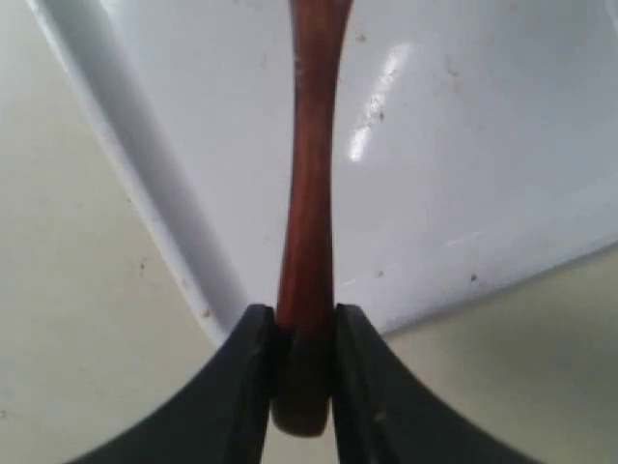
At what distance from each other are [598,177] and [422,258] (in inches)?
2.76

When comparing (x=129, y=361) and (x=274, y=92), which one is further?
(x=129, y=361)

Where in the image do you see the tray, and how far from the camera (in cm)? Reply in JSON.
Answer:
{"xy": [463, 173], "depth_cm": 17.6}

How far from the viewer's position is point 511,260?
0.18 m

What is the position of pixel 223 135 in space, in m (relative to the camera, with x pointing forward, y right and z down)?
(0.173, -0.031, -0.028)

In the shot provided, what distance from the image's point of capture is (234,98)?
0.558ft

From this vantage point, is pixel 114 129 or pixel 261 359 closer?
pixel 261 359

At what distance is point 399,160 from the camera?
17.5cm

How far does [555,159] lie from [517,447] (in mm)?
121

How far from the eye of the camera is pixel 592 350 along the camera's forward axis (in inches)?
7.61

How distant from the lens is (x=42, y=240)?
18.3cm

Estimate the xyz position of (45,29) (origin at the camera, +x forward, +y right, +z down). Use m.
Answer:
(0.165, -0.090, -0.062)

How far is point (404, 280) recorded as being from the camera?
184 millimetres

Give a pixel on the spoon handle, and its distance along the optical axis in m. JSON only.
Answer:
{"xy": [309, 193], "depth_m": 0.098}

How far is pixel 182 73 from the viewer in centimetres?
16.8

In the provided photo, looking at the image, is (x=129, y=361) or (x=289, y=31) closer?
(x=289, y=31)

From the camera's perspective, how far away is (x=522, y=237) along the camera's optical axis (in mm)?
180

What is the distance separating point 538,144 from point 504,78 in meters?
0.03

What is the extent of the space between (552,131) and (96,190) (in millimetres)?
169
